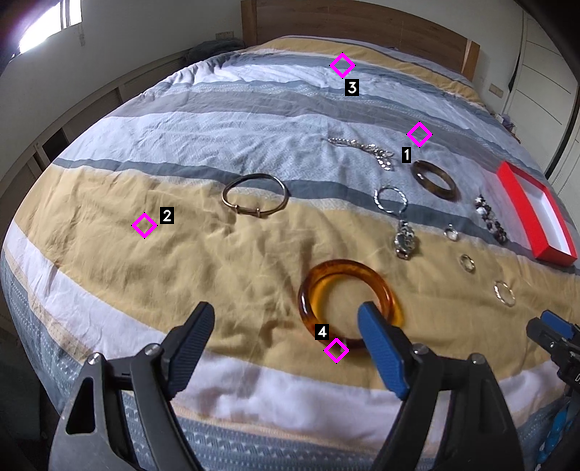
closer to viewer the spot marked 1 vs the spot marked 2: the spot marked 2
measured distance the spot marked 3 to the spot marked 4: 1.067 meters
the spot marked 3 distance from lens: 0.729 meters
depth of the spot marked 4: 0.142 meters
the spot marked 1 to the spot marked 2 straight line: 0.465 meters
